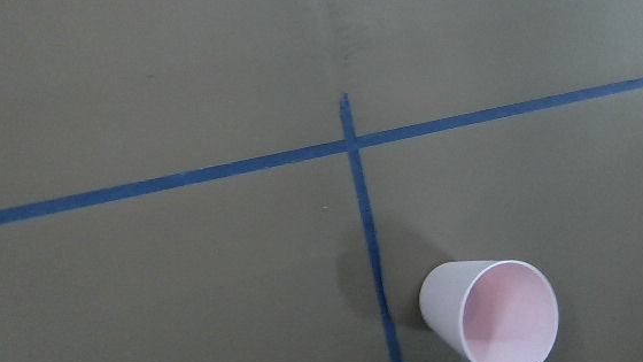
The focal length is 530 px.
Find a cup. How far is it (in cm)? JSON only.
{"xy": [494, 309], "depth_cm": 43.1}
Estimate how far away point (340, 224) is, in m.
0.419
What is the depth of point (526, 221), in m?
0.466
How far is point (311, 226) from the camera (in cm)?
41.2
